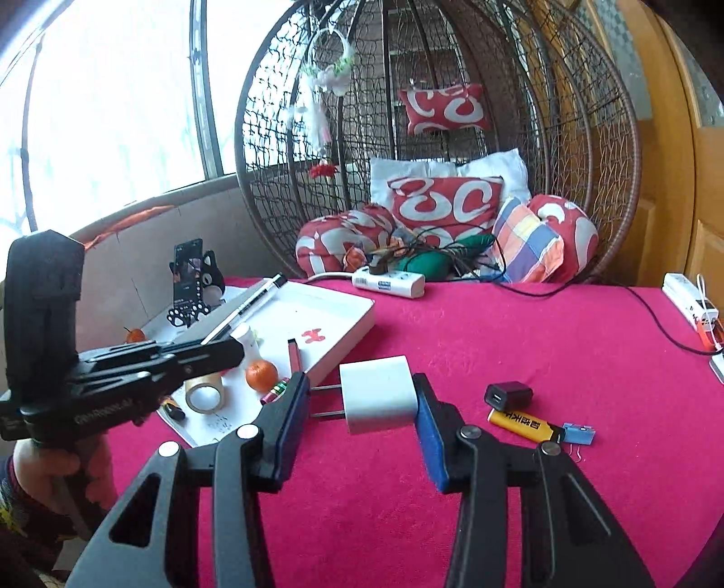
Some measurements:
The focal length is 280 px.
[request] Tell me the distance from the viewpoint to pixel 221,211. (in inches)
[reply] 28.4 inches or so.
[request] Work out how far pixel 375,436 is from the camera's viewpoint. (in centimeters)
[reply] Roughly 24.8 centimeters.
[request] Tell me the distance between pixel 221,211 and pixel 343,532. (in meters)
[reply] That's roughly 0.823 meters.
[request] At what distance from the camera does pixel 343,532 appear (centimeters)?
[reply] Its depth is about 16.5 centimeters.
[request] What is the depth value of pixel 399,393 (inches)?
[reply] 3.9 inches.
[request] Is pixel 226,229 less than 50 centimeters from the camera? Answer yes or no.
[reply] no
